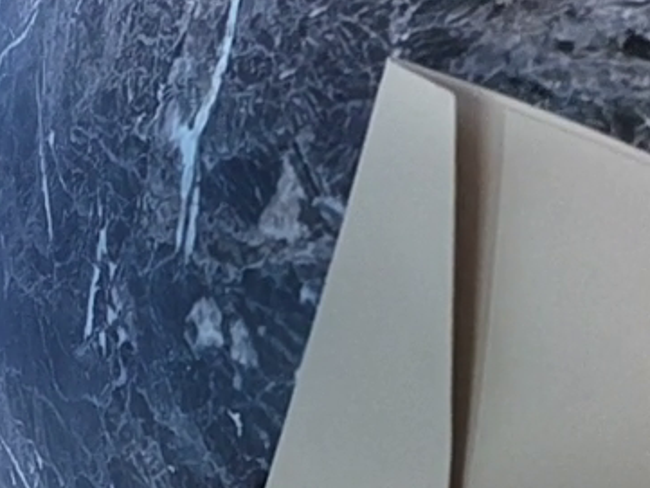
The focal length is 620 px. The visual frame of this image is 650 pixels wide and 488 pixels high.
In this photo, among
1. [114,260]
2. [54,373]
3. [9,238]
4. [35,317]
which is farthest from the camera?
[9,238]

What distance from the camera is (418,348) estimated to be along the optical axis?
0.086 metres

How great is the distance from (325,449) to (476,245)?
4.5 centimetres

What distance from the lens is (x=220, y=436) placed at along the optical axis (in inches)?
4.95

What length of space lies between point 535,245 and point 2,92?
34.2 cm

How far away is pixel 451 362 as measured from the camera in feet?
0.266

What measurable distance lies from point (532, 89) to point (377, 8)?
0.034 m

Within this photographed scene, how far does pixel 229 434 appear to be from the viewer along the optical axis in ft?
0.403

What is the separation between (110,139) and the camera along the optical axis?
0.178 m

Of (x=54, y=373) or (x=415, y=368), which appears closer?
(x=415, y=368)

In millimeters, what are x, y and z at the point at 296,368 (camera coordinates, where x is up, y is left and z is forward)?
(-22, 5, 107)

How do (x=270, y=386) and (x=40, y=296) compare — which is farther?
(x=40, y=296)

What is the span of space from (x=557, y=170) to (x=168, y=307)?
0.102 m

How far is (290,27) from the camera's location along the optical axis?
0.113m

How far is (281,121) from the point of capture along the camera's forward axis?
113 mm

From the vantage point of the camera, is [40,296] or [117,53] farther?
[40,296]

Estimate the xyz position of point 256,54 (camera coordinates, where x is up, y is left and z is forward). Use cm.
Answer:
(3.8, 1.4, 12.1)

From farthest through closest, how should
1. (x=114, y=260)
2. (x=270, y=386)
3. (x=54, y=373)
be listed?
(x=54, y=373) → (x=114, y=260) → (x=270, y=386)

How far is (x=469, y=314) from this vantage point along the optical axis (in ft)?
0.261

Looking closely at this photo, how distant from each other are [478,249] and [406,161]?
18mm

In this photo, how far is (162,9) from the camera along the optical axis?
0.516 ft

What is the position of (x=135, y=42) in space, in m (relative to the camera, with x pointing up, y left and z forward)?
(0.060, 0.055, 0.170)

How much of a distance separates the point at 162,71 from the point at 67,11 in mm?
113
